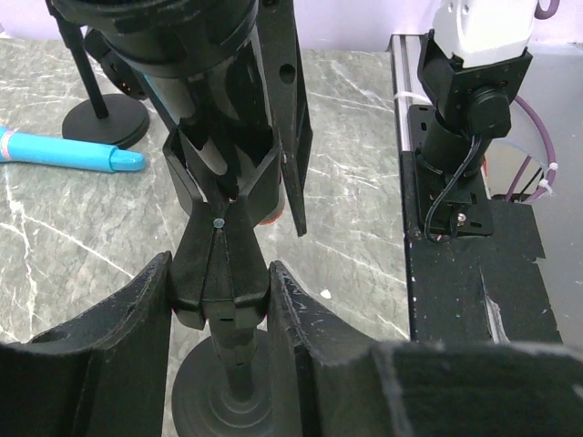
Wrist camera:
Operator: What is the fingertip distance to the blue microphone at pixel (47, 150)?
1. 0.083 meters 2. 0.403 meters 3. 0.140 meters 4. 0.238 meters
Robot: 2.
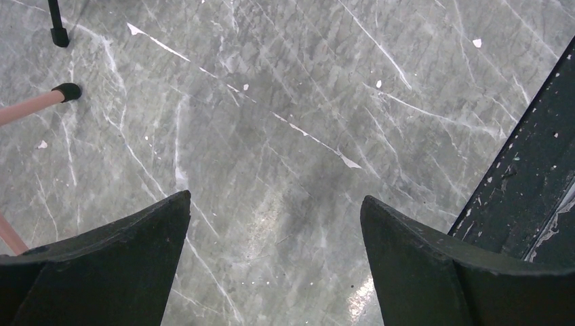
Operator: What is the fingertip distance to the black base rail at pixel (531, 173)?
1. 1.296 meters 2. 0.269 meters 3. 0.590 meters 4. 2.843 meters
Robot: 2.
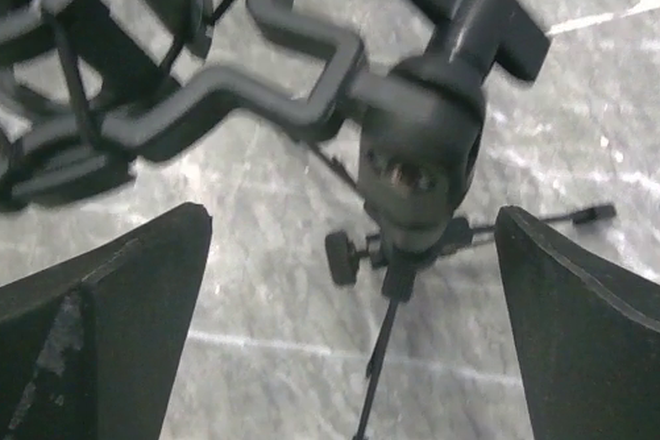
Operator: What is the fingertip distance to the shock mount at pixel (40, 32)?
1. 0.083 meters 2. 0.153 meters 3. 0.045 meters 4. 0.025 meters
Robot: 1.
